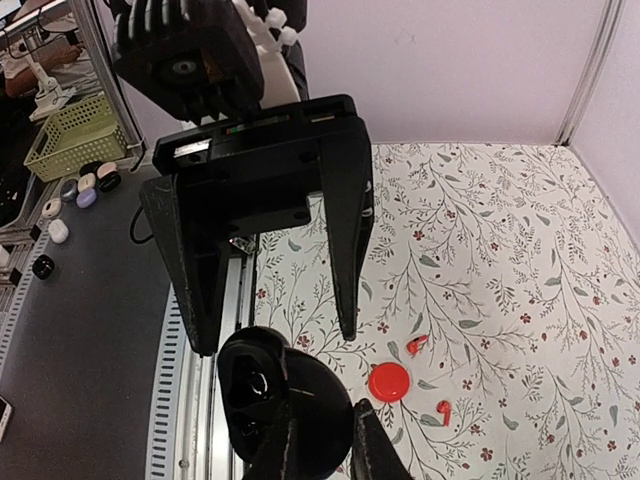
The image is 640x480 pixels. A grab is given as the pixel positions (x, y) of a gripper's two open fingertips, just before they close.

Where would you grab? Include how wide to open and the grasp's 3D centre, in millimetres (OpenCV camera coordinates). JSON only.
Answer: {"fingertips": [[362, 370], [412, 397]], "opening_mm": 70, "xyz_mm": [78, 174, 376]}

